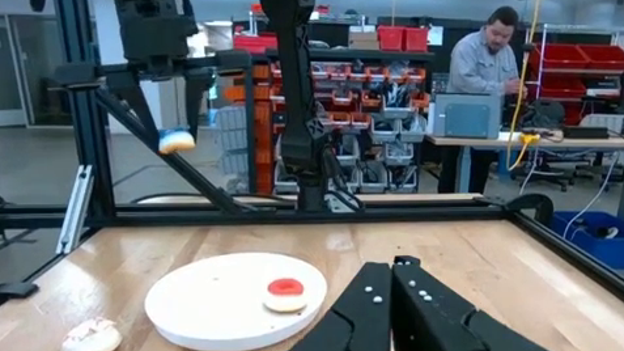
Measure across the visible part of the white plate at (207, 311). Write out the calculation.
Actual size ≈ 18.1 cm
Edge pixels: (145, 302), (321, 302)
Size in the image = 321 - 145 = 176 px
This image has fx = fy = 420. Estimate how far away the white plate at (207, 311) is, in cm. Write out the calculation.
Depth = focal length * actual size / size in the image = 420 * 18.1 / 176 = 43.2 cm
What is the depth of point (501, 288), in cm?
52.0
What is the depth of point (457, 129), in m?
2.129
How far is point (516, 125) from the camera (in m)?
2.467
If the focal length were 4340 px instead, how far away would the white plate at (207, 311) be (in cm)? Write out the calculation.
Depth = focal length * actual size / size in the image = 4340 * 18.1 / 176 = 446.3 cm
